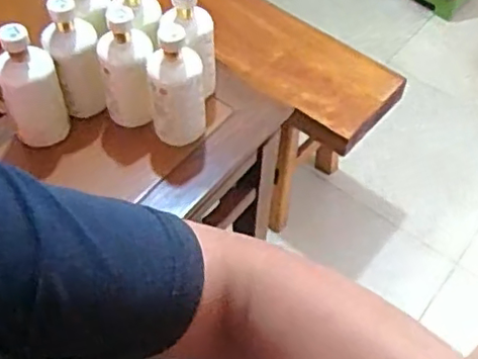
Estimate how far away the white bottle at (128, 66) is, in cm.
92.7
